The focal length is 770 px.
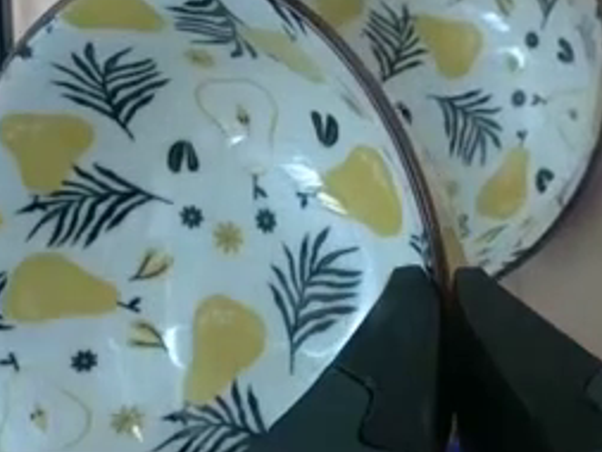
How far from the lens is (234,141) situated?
151 millimetres

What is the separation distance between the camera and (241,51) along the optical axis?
0.457 feet

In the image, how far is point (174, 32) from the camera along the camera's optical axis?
0.463ft

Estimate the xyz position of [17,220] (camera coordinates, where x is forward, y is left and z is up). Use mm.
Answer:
(160, 56, 2)

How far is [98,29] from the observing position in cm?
14.3

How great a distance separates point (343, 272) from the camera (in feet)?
0.460

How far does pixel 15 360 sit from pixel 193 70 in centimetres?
7.0

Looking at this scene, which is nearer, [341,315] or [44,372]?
[341,315]

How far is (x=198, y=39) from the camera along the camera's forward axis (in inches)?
5.54

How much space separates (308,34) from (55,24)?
0.049 metres

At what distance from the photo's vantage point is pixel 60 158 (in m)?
0.158

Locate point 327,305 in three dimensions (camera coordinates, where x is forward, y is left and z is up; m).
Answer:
(0.144, -0.005, -0.014)

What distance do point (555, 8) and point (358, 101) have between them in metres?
0.122

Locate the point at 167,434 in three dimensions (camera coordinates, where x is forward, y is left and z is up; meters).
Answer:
(0.158, 0.026, -0.040)

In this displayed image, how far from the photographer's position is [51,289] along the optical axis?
16.6 centimetres

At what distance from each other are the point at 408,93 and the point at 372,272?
0.480ft

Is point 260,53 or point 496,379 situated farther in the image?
point 260,53

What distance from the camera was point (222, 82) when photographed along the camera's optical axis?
0.145m

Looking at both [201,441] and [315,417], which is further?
[201,441]

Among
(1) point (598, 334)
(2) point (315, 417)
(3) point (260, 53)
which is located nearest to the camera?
(2) point (315, 417)

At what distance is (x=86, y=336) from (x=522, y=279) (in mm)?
147

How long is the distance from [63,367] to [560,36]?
163mm

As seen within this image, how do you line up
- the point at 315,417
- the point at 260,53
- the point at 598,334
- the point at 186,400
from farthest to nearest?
the point at 598,334
the point at 186,400
the point at 260,53
the point at 315,417
